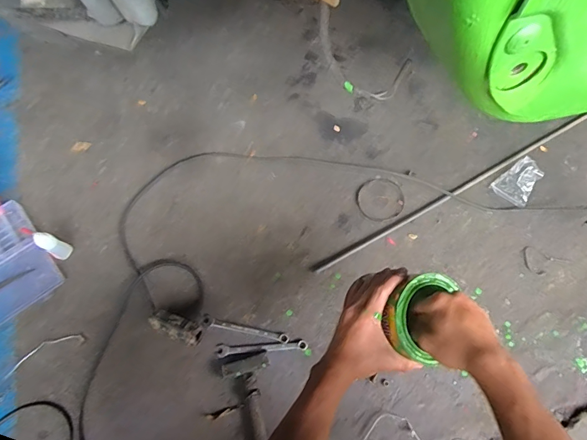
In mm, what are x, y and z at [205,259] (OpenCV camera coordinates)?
(-175, 77, 792)

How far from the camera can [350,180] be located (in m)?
0.850

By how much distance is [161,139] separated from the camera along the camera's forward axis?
917mm

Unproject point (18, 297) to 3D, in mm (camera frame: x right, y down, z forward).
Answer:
(-523, 147, 771)

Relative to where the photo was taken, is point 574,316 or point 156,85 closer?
point 574,316

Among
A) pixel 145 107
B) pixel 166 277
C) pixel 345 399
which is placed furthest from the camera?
pixel 145 107

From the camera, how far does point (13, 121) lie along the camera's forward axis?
966mm

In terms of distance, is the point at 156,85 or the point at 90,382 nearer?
the point at 90,382

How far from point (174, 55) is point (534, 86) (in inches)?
39.73

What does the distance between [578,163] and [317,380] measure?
2.621ft

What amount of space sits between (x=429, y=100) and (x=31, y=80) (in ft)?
3.281

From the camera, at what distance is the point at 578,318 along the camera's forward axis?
0.717 metres

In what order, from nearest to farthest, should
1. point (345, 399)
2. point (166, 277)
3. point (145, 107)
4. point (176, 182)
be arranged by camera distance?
point (345, 399), point (166, 277), point (176, 182), point (145, 107)

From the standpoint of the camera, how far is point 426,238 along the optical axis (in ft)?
2.590

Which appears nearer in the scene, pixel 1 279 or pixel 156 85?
pixel 1 279

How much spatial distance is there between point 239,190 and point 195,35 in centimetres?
50.2

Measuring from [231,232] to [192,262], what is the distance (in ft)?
0.321

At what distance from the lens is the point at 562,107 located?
0.734 feet

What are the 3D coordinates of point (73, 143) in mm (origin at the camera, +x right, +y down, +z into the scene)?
(-506, -176, 923)

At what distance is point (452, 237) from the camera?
79.1 centimetres

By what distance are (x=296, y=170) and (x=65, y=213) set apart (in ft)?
1.629

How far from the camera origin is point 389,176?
0.852m

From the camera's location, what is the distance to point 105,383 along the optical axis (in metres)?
0.703
